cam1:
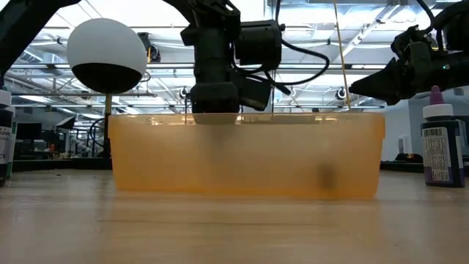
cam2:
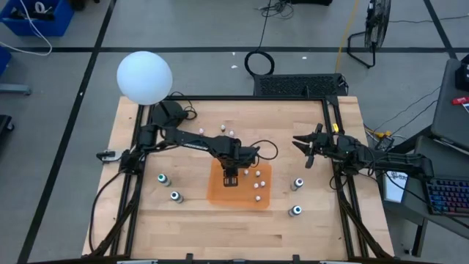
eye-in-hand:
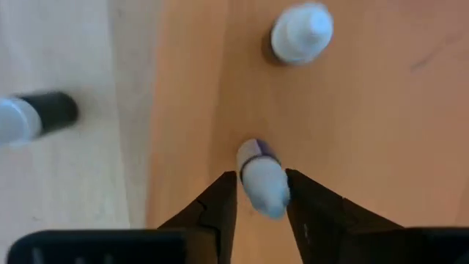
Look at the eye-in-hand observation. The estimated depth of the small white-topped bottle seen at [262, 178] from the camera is 9.1 centimetres.
